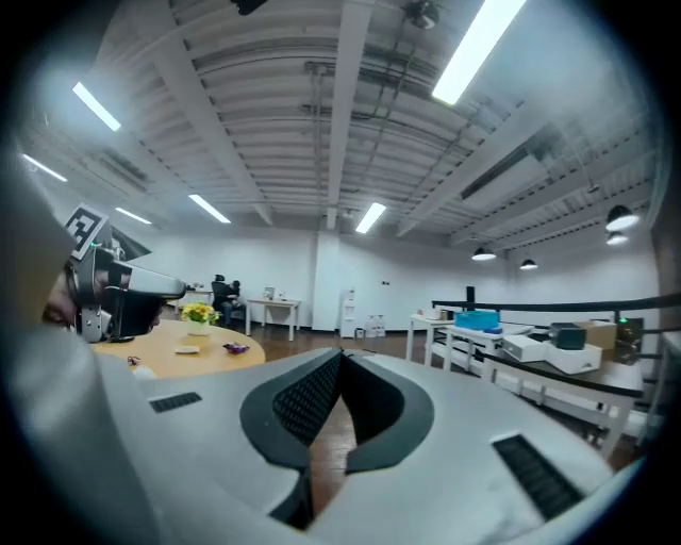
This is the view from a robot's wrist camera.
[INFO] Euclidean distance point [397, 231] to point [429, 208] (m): 1.56
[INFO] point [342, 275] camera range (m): 4.02
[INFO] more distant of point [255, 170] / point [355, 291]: point [355, 291]
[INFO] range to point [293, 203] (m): 2.70
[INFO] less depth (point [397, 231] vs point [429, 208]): point [429, 208]
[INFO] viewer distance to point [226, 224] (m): 3.82
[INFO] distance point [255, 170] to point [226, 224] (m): 2.37
